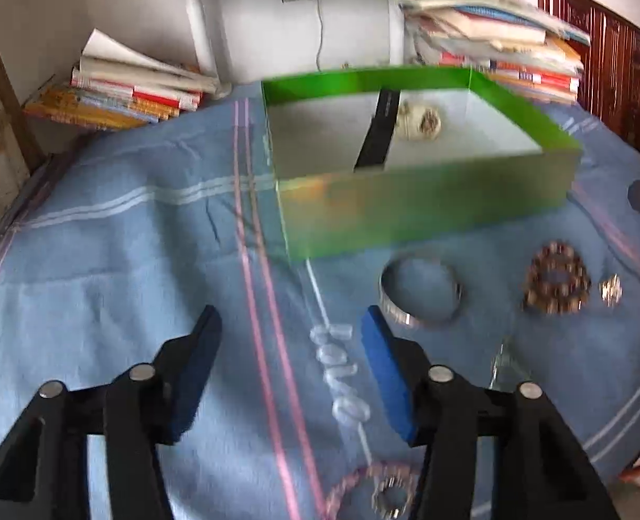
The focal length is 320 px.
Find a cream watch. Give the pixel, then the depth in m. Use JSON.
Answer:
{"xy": [418, 122], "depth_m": 0.312}

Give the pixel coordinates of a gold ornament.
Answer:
(612, 290)

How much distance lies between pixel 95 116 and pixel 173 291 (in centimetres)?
37.1

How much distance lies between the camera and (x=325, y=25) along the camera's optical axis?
492 mm

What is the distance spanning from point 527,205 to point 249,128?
32.9 centimetres

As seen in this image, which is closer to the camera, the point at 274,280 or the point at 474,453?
the point at 474,453

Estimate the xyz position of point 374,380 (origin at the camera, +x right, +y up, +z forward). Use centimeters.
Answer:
(3.3, -7.2, 18.1)

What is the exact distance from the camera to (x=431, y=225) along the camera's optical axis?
0.235 meters

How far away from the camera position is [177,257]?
245 millimetres

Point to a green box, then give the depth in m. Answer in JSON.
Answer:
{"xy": [426, 206], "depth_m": 0.217}

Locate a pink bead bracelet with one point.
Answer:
[368, 510]

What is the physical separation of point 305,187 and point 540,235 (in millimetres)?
219

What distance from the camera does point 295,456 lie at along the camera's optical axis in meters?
0.153

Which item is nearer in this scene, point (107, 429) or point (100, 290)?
point (107, 429)

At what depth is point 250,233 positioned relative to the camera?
26.3 centimetres

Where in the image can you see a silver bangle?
(421, 295)

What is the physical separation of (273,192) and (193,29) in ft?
1.147

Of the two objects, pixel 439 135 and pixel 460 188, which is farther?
pixel 439 135

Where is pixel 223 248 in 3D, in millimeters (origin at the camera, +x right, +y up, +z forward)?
(-78, 9, 253)

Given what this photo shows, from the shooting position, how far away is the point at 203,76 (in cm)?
45.5

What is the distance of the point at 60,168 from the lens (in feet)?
1.224

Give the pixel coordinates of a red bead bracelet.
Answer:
[554, 284]

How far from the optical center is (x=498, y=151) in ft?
1.065
